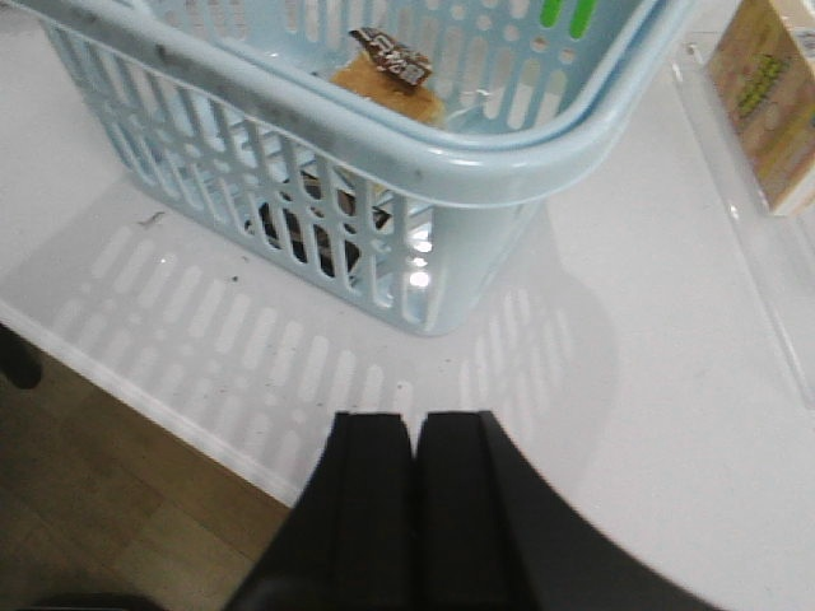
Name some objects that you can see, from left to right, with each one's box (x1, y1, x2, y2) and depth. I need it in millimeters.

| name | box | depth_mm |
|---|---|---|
| light blue plastic basket | [11, 0, 693, 335] | 277 |
| brown snack package | [349, 27, 432, 87] | 413 |
| clear plastic tray | [674, 32, 815, 409] | 429 |
| cardboard box | [708, 0, 815, 215] | 445 |

